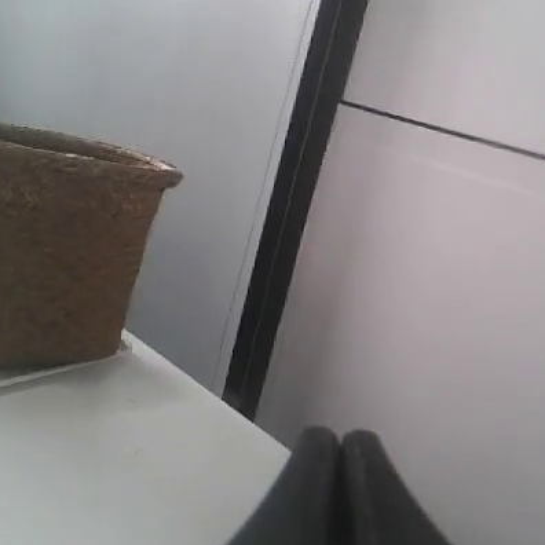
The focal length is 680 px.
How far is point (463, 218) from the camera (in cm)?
97.8
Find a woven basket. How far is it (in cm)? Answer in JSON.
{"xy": [39, 248], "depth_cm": 64.4}
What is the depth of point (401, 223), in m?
1.045
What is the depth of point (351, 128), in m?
1.105
